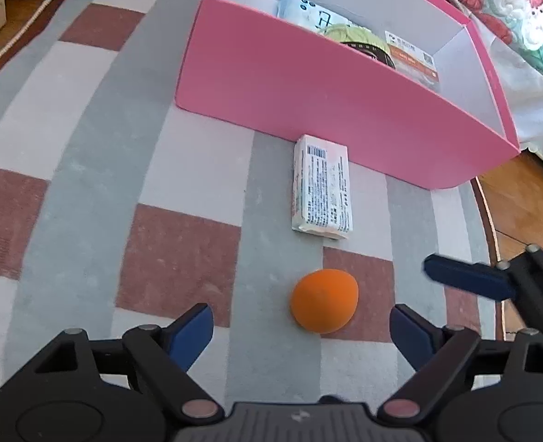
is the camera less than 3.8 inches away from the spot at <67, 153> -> no
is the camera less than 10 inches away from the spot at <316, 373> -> yes
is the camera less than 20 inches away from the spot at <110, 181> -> yes
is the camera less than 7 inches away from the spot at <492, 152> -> no
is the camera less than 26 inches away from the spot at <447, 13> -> yes
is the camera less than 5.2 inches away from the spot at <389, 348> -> no
